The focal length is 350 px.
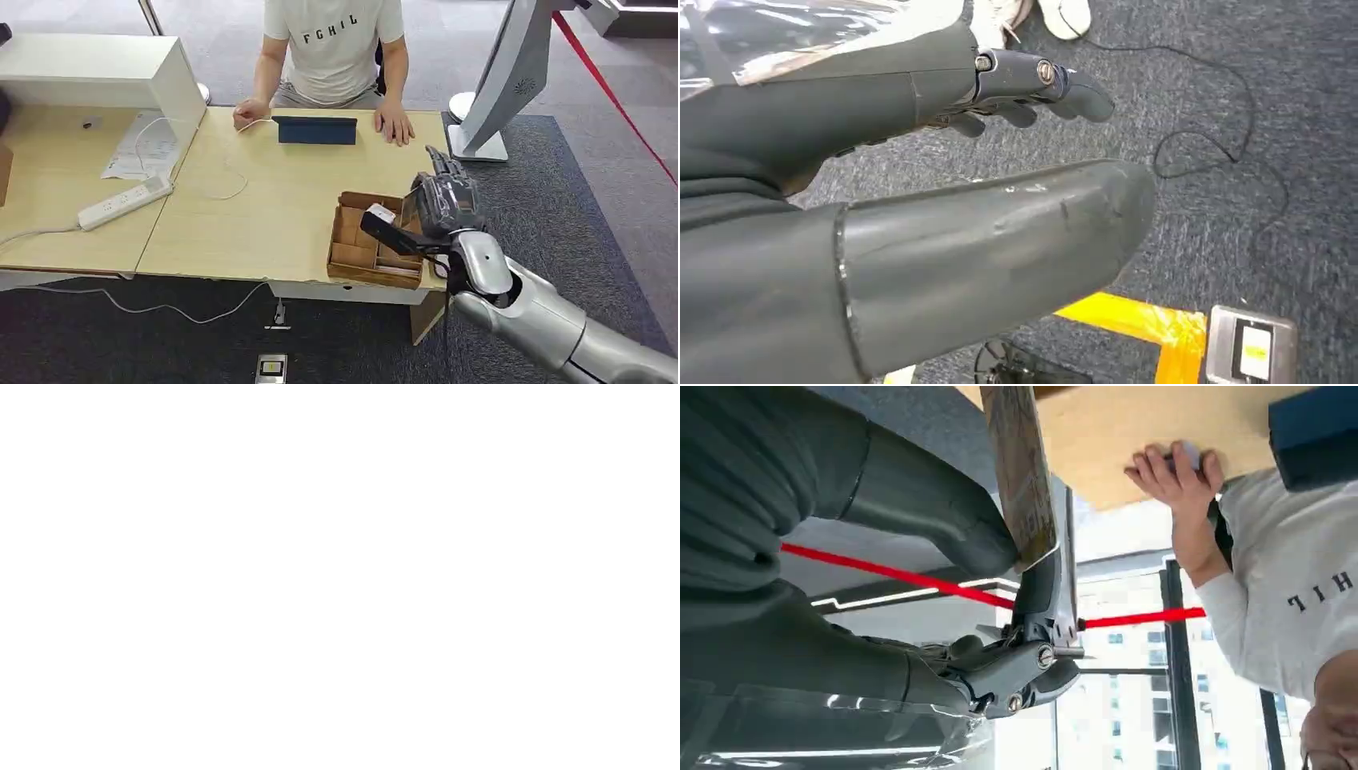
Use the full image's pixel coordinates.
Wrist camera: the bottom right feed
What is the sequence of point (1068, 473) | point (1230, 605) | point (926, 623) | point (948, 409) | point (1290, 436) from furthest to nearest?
point (926, 623) → point (948, 409) → point (1230, 605) → point (1068, 473) → point (1290, 436)

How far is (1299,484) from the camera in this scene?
0.353 metres

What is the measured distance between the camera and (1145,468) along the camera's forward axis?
525 mm

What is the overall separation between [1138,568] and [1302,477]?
3240 mm

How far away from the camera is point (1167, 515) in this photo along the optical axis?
2.558 metres

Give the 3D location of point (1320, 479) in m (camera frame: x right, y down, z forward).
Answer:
(0.300, -0.101, 0.341)

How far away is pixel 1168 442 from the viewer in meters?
0.482

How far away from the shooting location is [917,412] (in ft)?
4.825

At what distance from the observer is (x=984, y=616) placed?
3.402 meters

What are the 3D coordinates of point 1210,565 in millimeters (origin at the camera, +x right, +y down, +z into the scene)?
(416, -33, 749)

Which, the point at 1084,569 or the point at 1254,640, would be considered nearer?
the point at 1254,640

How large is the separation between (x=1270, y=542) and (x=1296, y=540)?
45 millimetres

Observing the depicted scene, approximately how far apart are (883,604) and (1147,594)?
9.698 feet

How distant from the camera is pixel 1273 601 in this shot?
0.699m

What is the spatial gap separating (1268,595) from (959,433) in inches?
55.32

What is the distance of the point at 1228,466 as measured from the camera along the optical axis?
1.786 feet

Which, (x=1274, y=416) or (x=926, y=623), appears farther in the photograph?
(x=926, y=623)
